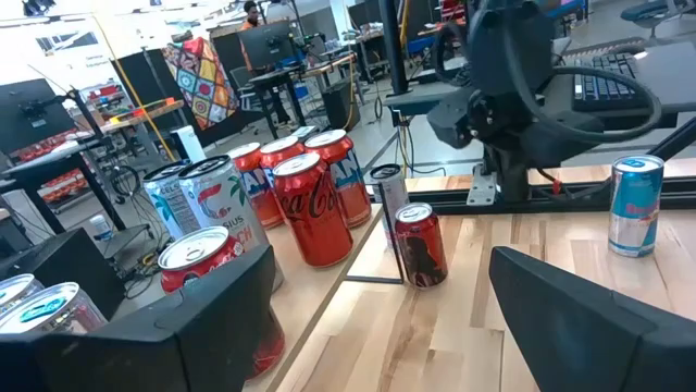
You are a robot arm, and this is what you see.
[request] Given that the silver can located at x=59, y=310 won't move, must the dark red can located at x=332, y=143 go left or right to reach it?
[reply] Left
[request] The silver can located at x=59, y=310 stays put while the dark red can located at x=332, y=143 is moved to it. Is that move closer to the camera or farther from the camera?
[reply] Closer
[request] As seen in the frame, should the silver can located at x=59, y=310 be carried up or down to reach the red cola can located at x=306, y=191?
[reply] Up
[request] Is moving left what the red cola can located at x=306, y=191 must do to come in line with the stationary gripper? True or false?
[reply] False
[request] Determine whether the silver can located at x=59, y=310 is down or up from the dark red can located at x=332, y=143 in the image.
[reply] Down
